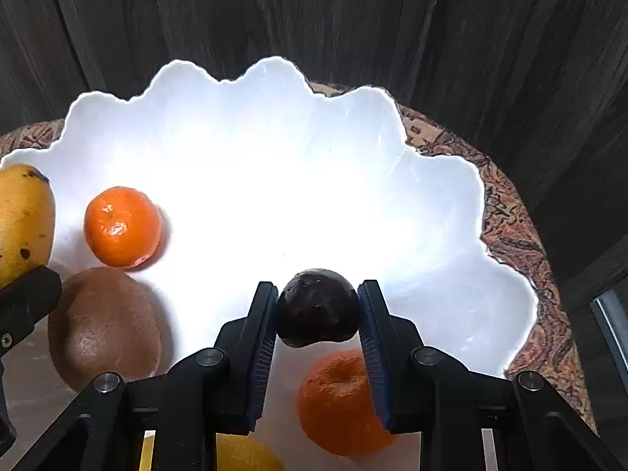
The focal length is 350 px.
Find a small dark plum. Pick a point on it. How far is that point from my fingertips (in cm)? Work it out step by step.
Where the fingertips would meet: pixel (320, 295), depth: about 12.9 cm
Small dark plum: pixel (319, 303), depth: about 10.4 cm
Ahead = object depth - fingertip depth = 10.4 - 12.9 = -2.5 cm
Right of the fingertips: about 0.0 cm
Down from the fingertips: about -0.5 cm
Distance = sqrt(ahead^2 + right^2 + down^2) = sqrt((-2.5)^2 + 0.0^2 + (-0.5)^2) = 2.5 cm
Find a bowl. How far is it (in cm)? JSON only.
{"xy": [272, 178], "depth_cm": 20.3}
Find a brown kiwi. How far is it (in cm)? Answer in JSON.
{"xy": [105, 324], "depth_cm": 11.7}
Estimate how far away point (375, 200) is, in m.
0.18
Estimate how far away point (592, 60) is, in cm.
20.2
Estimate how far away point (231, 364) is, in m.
0.08
